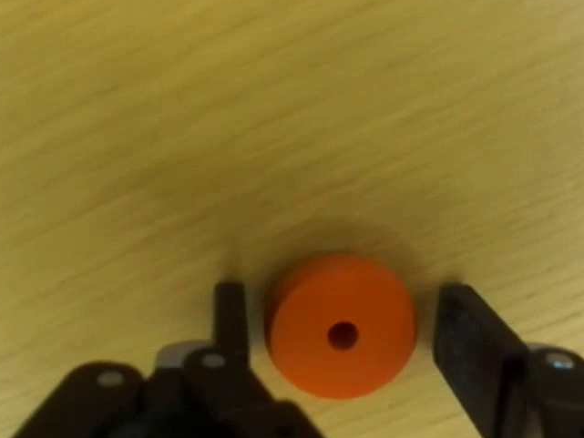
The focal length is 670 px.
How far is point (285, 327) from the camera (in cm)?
15.8
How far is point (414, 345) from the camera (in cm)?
16.3
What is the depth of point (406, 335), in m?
0.160
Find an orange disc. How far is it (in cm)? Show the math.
Pixel: (340, 305)
Opposite edges: (268, 325), (414, 325)
Size in the image = 414 − 268 = 146 px
Real size ≈ 3.5 cm
Distance from the camera = focal length × real size / size in the image = 670 × 3.5 / 146 = 16.1 cm
